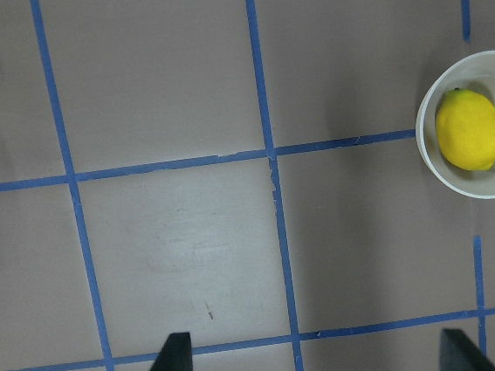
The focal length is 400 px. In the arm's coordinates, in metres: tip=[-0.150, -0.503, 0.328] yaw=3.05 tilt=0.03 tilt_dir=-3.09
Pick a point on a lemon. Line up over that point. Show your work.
Lemon: at (470, 131)
Spot straight below the gripper: (285, 211)
Gap right in the picture ≈ 0.195 m
Gap up in the picture ≈ 0.089 m
Picture right, in the arm's axes = (cos(yaw), sin(yaw)) = (cos(3.05), sin(3.05)) = (-0.996, 0.091)
Picture up, in the arm's axes = (-sin(yaw), cos(yaw)) = (-0.091, -0.996)
Move = gap right × picture right + gap up × picture up = 0.195 × (-0.996, 0.091) + 0.089 × (-0.091, -0.996) = (-0.202, -0.071) m
Goal = tip + move = (-0.150, -0.503) + (-0.202, -0.071) = (-0.352, -0.574) m
Distance to move = √((-0.202)² + (-0.071)²) = 0.214 m
Lined up to begin with (within 0.02 m)? 0.214 ≥ 0.02, so no
